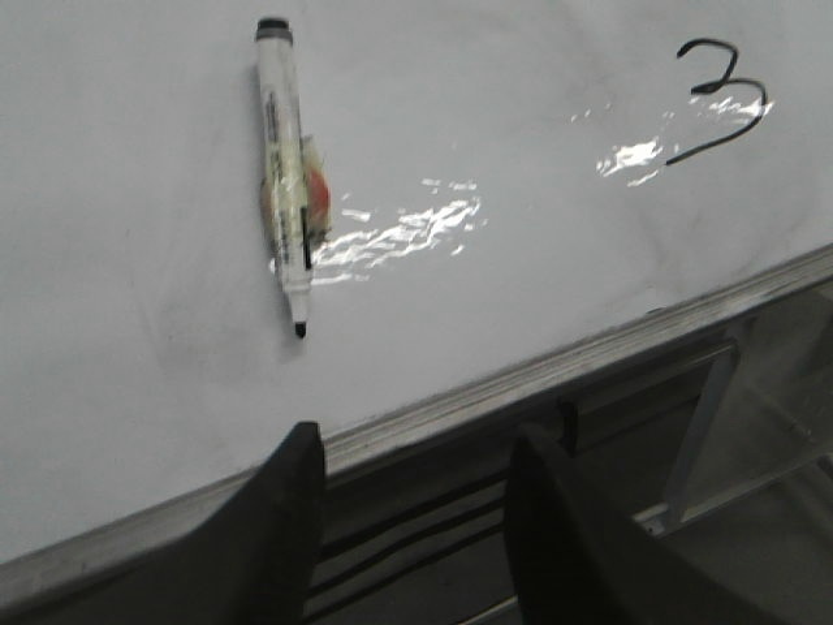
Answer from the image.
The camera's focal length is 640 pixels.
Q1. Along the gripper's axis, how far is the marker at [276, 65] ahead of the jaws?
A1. Approximately 0.195 metres.

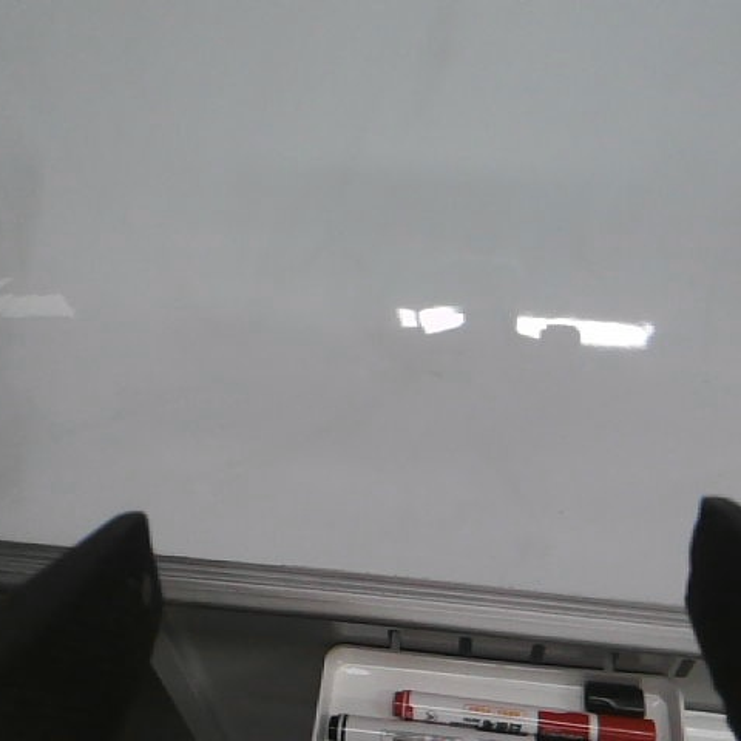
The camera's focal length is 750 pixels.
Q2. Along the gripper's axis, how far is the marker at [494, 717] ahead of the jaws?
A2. Approximately 0.222 metres.

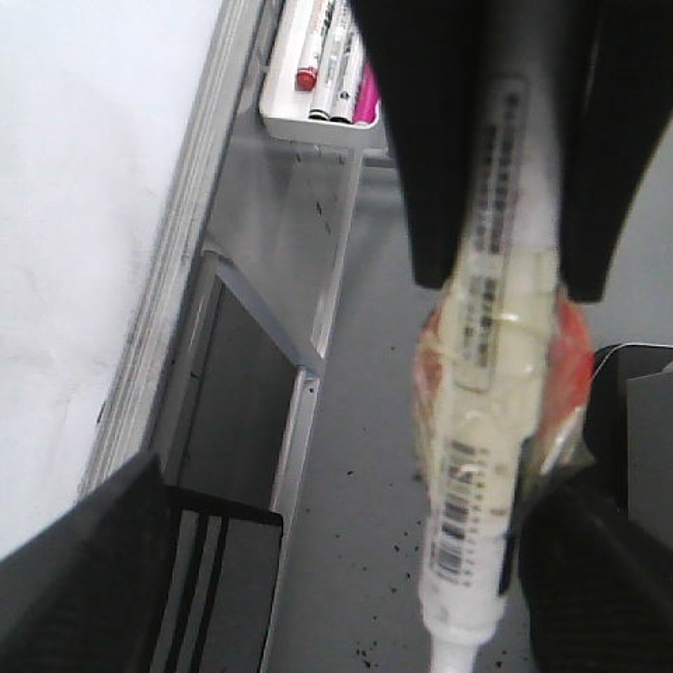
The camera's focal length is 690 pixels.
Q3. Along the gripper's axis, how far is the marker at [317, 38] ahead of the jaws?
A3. Approximately 0.441 metres.

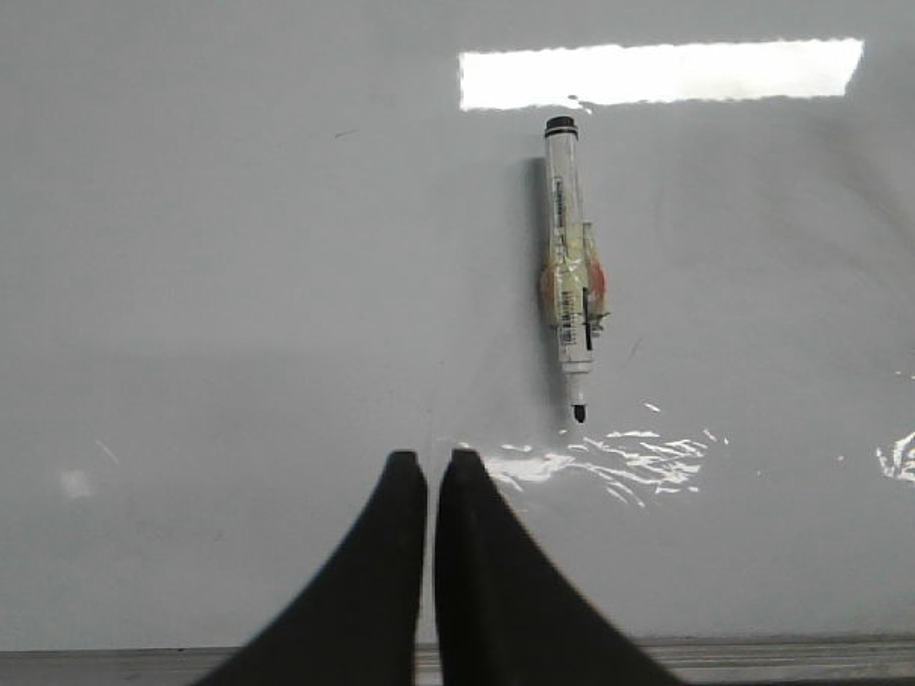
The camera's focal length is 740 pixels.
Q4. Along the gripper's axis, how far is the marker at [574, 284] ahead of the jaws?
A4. Approximately 0.208 metres.

